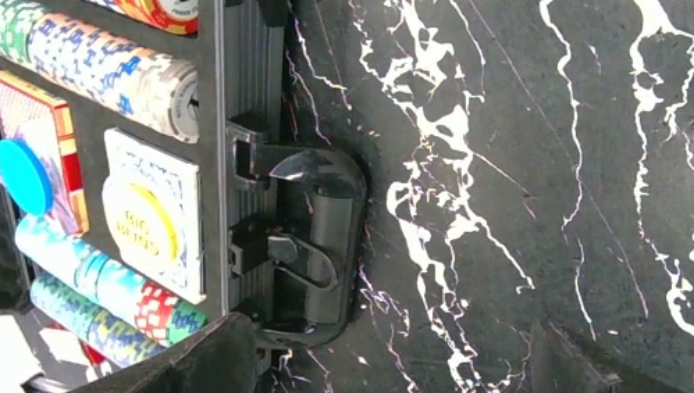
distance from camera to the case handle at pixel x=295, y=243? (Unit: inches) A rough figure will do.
14 in
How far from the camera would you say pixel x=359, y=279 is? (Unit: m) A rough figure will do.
0.36 m
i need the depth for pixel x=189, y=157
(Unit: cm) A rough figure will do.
33 cm
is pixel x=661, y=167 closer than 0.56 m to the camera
yes
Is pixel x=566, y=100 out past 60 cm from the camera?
no
